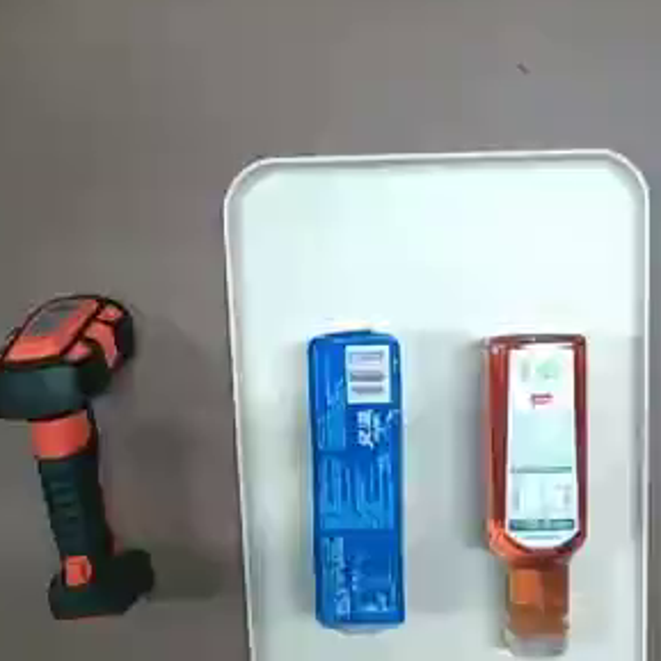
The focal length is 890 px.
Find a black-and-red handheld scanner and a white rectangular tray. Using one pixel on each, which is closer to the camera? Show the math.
Black-and-red handheld scanner: pixel (62, 355), depth ≈ 49.1 cm
White rectangular tray: pixel (442, 252), depth ≈ 55.9 cm
Compare the depths: 49.1 < 55.9
Closer: black-and-red handheld scanner
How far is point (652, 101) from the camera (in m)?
0.546
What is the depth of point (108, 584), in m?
0.524
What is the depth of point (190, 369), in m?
0.572
